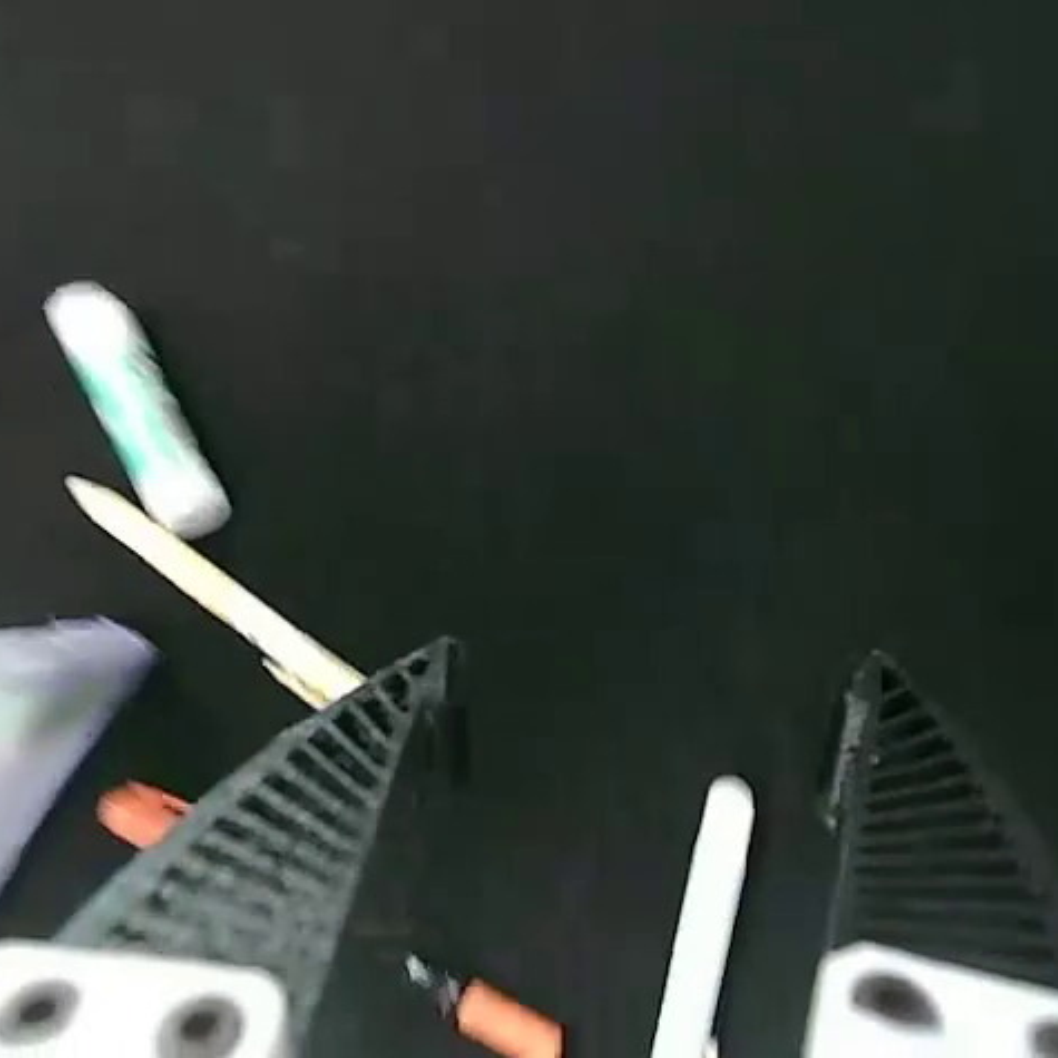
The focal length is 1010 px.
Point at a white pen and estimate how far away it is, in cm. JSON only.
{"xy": [700, 912], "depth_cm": 26.4}
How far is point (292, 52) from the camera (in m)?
0.354
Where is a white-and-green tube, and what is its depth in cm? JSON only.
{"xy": [139, 415], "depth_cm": 31.4}
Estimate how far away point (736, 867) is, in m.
0.265
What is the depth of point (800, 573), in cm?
27.8
